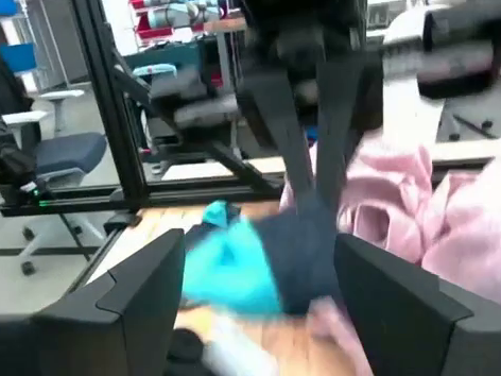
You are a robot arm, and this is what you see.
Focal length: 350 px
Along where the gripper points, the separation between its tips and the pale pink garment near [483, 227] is 8 cm.
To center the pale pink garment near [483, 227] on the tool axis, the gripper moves 13 cm to the right and 3 cm down.
